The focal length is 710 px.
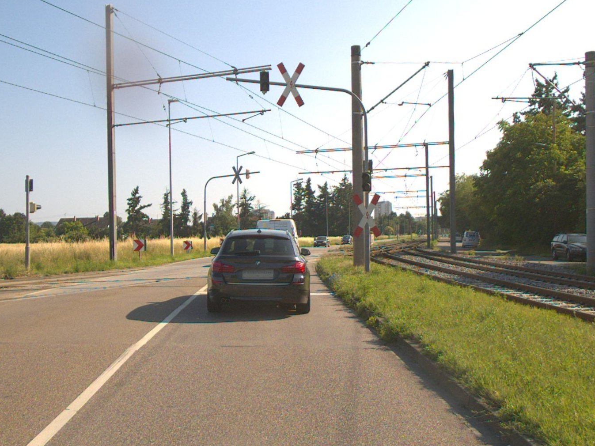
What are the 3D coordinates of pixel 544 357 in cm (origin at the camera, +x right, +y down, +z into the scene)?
(233, 121, 688)

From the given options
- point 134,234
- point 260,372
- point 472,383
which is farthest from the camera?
point 134,234

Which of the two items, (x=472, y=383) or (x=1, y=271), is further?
(x=1, y=271)

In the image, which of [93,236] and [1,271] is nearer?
[1,271]

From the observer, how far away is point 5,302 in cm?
1375

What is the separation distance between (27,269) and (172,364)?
1791cm

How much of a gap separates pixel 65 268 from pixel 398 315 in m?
19.7

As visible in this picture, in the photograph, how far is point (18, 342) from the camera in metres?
9.17

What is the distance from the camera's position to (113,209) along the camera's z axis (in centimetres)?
3021

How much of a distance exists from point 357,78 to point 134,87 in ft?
34.1

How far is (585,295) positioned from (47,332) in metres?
11.9

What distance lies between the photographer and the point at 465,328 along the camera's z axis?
28.6 feet

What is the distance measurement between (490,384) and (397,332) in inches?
129

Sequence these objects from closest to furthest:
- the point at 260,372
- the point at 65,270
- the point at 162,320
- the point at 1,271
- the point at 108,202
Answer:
the point at 260,372 → the point at 162,320 → the point at 1,271 → the point at 65,270 → the point at 108,202

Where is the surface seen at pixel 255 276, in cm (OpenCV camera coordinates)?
(-71, 85, 1181)

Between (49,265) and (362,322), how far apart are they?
18.4 meters

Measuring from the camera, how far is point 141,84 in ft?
97.3

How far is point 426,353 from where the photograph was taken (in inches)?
321

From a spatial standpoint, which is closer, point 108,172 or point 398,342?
point 398,342

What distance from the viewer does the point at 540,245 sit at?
54.3 meters

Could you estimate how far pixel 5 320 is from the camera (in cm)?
1096

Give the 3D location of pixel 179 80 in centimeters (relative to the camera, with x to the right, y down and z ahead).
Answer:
(-485, -560, 2911)

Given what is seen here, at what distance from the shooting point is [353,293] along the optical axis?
14.6 m
